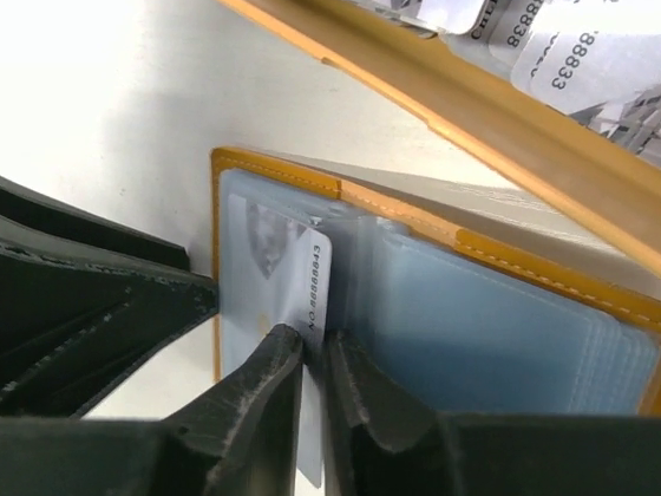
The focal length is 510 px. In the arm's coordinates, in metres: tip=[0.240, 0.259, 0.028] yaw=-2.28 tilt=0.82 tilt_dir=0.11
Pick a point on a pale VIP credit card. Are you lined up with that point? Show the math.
Pale VIP credit card: at (276, 279)
Where the gripper would land if lowered vertically: (311, 340)
Offset right in the picture ≈ -0.016 m
Offset up in the picture ≈ 0.014 m
Picture right, in the arm's axes = (cos(yaw), sin(yaw)) = (cos(-2.28), sin(-2.28)) = (-0.651, -0.759)
Picture up, in the arm's axes = (-sin(yaw), cos(yaw)) = (0.759, -0.651)
Move = offset right × picture right + offset up × picture up = -0.016 × (-0.651, -0.759) + 0.014 × (0.759, -0.651) = (0.021, 0.003) m
New position = tip + move = (0.240, 0.259) + (0.021, 0.003) = (0.261, 0.262) m
Length of the move = √(0.021² + 0.003²) = 0.021 m
Lined up (within 0.02 m)? 0.021 ≥ 0.02, so no
